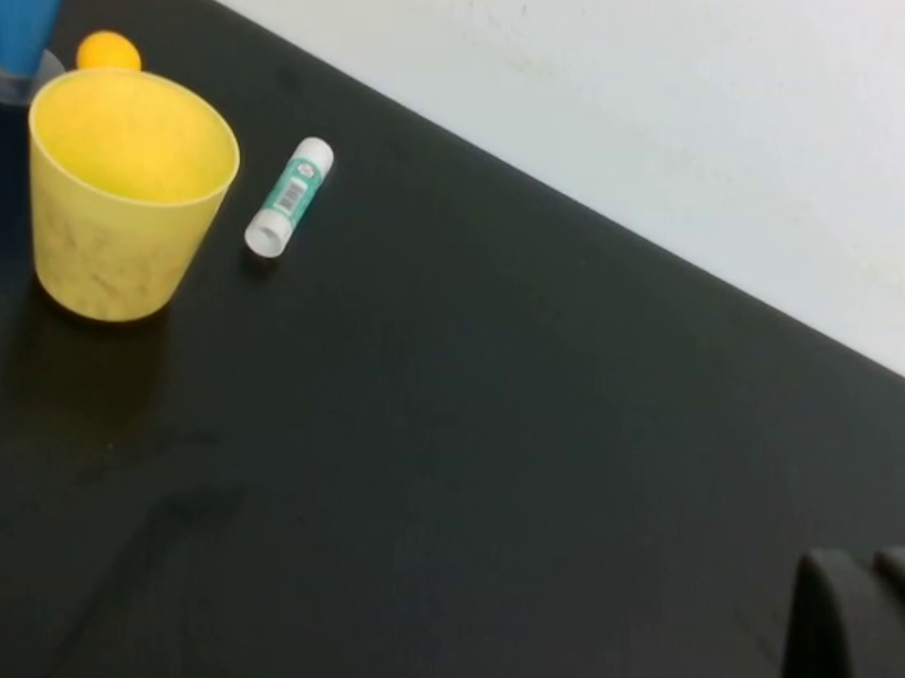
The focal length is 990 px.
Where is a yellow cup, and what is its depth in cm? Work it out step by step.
Location: (135, 161)
Edge pixels: (134, 71), (134, 319)
Size in the image = 319 − 71 = 248 px
True size ≈ 10.6 cm
Depth = focal length × true size ÷ size in the image = 990 × 10.6 ÷ 248 = 42.3 cm
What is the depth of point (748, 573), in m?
0.509
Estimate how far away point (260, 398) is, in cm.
44.5
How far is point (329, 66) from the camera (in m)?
0.639
